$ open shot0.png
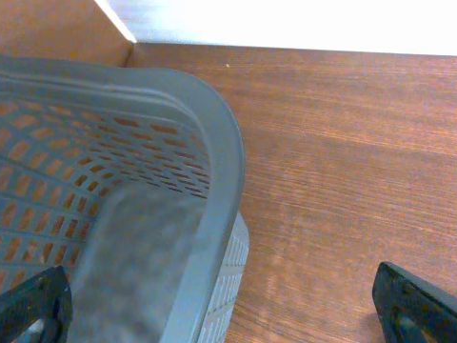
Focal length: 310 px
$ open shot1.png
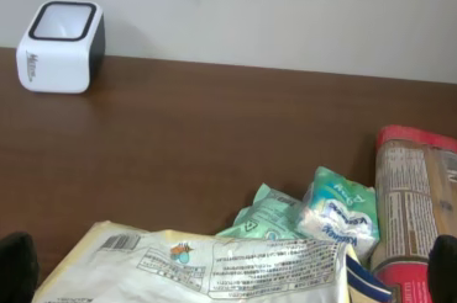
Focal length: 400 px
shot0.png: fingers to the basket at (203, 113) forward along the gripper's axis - 96mm.
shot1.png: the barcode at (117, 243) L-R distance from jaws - 78mm to the left.
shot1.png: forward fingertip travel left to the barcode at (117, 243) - 137mm.
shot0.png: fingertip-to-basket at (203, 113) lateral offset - 11mm to the left.
